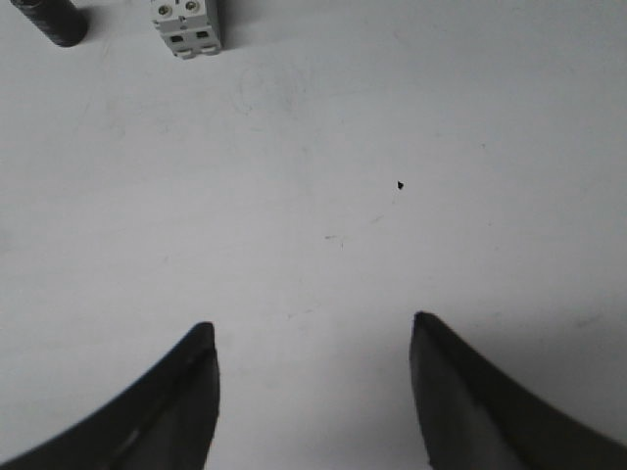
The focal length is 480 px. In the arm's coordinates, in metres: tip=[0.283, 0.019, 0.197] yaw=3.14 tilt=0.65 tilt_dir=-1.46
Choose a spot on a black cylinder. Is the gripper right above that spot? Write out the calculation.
Black cylinder: pixel (57, 19)
Spot straight below the gripper: (349, 361)
Offset right in the image ≈ -0.185 m
Offset up in the image ≈ 0.226 m
Image right, in the arm's axes = (cos(yaw), sin(yaw)) = (cos(3.14), sin(3.14)) = (-1.000, 0.002)
Image up, in the arm's axes = (-sin(yaw), cos(yaw)) = (-0.002, -1.000)
Move = offset right * image right + offset up * image up = -0.185 * (-1.000, 0.002) + 0.226 * (-0.002, -1.000) = (0.185, -0.226) m
New position = tip + move = (0.283, 0.019) + (0.185, -0.226) = (0.468, -0.207) m
Length of the move = sqrt(0.185^2 + (-0.226)^2) = 0.292 m
Lined up (within 0.02 m)? 0.292 >= 0.02, so no
